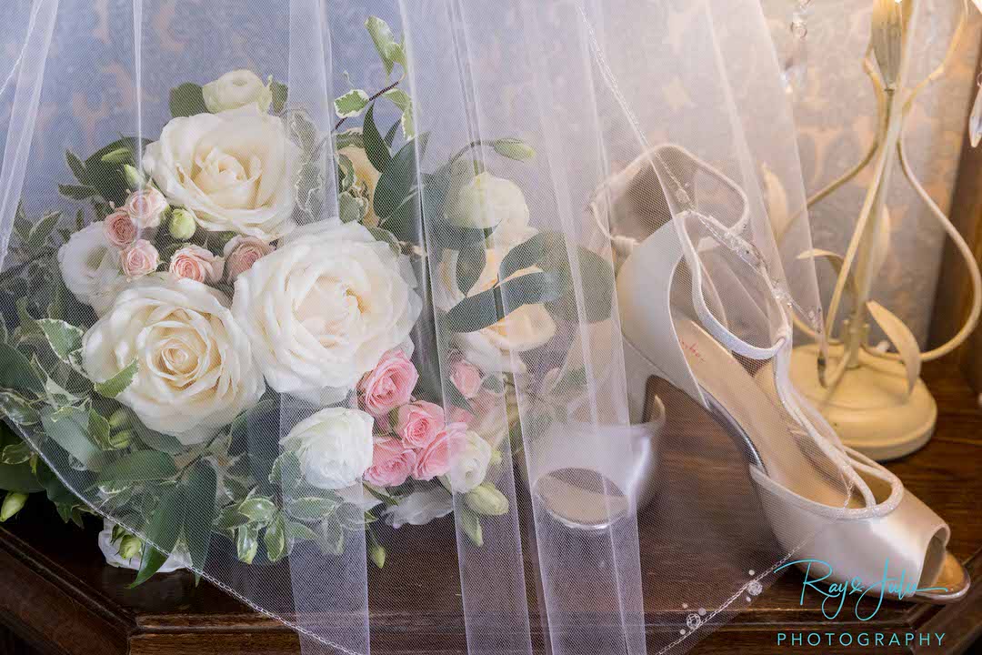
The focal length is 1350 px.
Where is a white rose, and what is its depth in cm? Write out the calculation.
Position in the image: (326, 307)
Endpoints: (255, 357), (399, 256)
Apparent size = √((399 − 255)² + (357 − 256)²) = 176 px
Physical size ≈ 7.6 cm
Depth = focal length × physical size / apparent size = 1350 × 7.6 / 176 = 58.3 cm
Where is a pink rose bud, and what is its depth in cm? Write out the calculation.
Position in the image: (388, 383)
Endpoints: (368, 412), (407, 357)
Apparent size = √((407 − 368)² + (412 − 357)²) = 67 px
Physical size ≈ 3.1 cm
Depth = focal length × physical size / apparent size = 1350 × 3.1 / 67 = 62.5 cm
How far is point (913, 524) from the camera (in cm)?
68.3
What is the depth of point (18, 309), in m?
0.607
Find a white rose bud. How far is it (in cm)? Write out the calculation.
Position in the image: (333, 447)
Endpoints: (299, 458), (370, 432)
Apparent size = √((370 − 299)² + (458 − 432)²) = 76 px
Physical size ≈ 3.3 cm
Depth = focal length × physical size / apparent size = 1350 × 3.3 / 76 = 58.6 cm
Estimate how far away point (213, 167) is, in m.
0.592
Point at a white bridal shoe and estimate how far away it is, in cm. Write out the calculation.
Position in the image: (764, 400)
Endpoints: (618, 176), (929, 601)
Apparent size = √((929 − 618)² + (601 − 176)²) = 527 px
Physical size ≈ 26.6 cm
Depth = focal length × physical size / apparent size = 1350 × 26.6 / 527 = 68.1 cm
